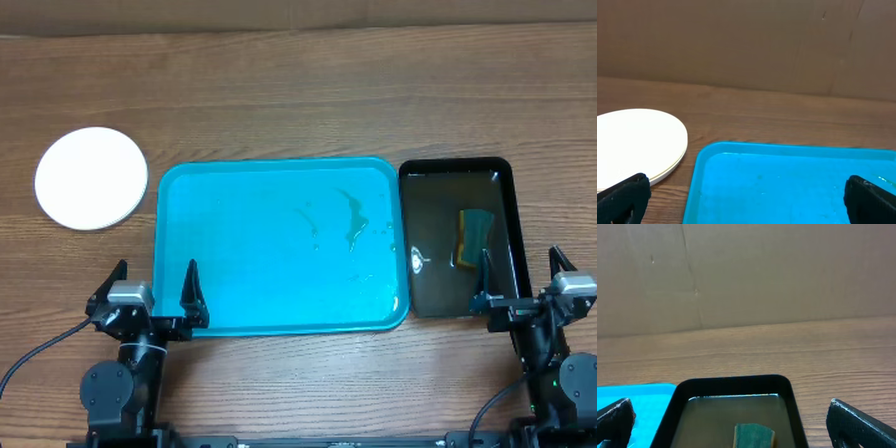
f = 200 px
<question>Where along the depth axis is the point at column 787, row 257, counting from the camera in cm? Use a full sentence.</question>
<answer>Looking through the camera, the point at column 787, row 257 is about 54.8 centimeters away.</answer>
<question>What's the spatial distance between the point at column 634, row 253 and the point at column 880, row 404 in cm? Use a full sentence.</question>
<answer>The direct distance between the point at column 634, row 253 and the point at column 880, row 404 works out to 64.9 centimeters.</answer>
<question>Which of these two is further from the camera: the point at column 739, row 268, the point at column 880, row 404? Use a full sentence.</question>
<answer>From the camera's viewpoint, the farther of the point at column 739, row 268 and the point at column 880, row 404 is the point at column 739, row 268.</answer>
